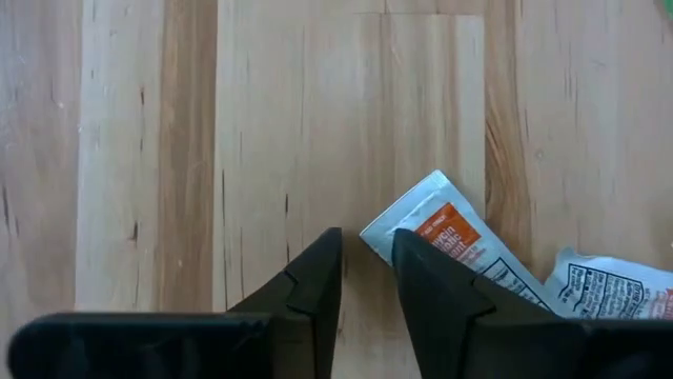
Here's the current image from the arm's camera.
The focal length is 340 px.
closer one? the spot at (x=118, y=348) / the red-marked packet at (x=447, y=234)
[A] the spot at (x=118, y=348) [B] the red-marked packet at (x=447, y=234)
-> A
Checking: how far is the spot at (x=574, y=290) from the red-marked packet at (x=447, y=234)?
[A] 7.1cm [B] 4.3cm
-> B
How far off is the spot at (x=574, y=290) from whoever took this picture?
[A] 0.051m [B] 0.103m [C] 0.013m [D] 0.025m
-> B
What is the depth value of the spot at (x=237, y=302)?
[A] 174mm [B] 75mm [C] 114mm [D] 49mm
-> C
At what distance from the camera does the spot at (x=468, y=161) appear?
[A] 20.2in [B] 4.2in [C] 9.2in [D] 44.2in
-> B
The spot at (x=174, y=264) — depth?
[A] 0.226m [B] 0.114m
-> B
